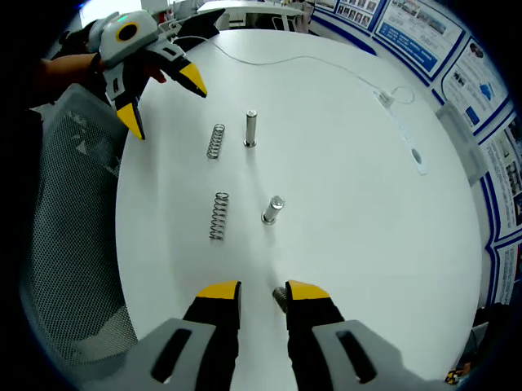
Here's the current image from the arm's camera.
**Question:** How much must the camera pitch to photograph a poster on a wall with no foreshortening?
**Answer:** 69 deg

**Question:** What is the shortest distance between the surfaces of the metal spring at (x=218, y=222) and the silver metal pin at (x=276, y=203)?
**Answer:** 40 mm

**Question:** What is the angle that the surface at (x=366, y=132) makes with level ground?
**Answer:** 0 deg

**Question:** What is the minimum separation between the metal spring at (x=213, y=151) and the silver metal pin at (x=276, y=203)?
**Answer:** 95 mm

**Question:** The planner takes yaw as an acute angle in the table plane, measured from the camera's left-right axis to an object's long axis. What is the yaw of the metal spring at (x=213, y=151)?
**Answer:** 84 deg

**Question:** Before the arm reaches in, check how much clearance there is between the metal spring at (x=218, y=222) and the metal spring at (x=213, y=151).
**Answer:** 48 mm

